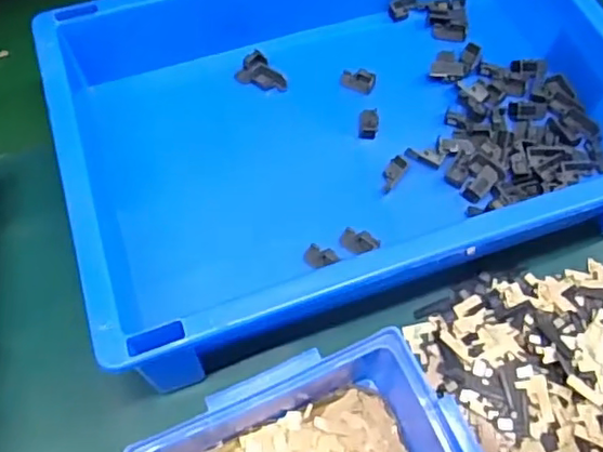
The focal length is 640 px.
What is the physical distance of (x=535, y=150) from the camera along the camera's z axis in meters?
0.368

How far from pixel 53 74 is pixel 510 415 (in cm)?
28.5

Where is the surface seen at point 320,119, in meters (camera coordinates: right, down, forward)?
(0.012, -0.065, 0.387)

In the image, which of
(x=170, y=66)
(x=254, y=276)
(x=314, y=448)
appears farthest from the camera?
(x=170, y=66)

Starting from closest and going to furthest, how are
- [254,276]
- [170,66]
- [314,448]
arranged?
1. [314,448]
2. [254,276]
3. [170,66]

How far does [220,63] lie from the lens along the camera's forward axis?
1.297ft

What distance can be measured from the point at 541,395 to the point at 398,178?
0.435ft

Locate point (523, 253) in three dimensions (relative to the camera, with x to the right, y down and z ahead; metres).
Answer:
(0.127, 0.015, 0.365)

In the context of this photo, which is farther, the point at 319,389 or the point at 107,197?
the point at 107,197

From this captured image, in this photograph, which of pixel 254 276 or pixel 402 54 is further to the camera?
pixel 402 54

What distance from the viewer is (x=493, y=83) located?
393mm

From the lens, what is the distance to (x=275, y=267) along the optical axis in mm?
350

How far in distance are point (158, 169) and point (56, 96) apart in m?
0.070

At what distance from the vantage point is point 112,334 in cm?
26.9

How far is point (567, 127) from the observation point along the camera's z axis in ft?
1.241

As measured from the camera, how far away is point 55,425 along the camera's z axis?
327 mm

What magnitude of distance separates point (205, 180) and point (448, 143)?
14.3cm

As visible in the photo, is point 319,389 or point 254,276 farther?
point 254,276

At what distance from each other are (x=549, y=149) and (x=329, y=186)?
0.129 metres

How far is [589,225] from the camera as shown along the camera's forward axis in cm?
37.1

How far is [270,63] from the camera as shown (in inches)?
15.65

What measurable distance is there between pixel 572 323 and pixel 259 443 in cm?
17.1

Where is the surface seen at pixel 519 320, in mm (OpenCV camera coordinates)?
(114, 49, 339)
